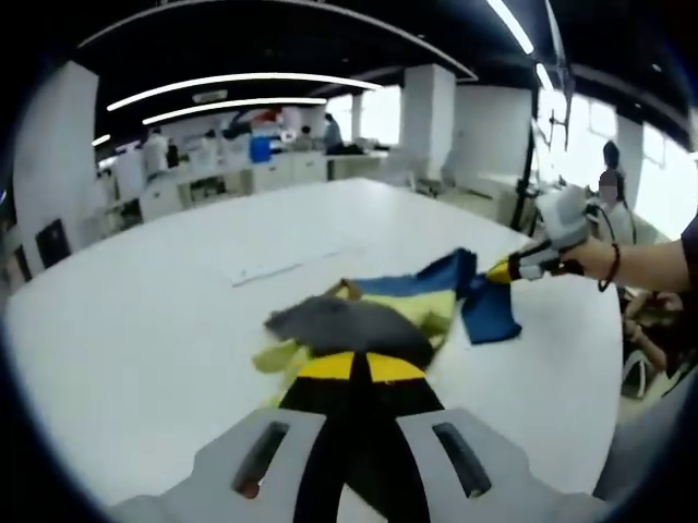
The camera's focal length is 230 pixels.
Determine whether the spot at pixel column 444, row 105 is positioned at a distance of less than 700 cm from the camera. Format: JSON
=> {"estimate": true}
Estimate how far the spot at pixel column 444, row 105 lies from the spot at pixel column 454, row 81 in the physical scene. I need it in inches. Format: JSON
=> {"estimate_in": 27.8}
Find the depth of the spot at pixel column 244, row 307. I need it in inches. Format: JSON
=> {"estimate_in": 11.9}
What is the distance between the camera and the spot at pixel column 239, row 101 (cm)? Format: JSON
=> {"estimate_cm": 445.7}
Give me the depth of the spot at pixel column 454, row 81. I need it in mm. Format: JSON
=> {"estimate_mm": 3341}
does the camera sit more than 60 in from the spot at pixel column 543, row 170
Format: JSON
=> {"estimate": false}
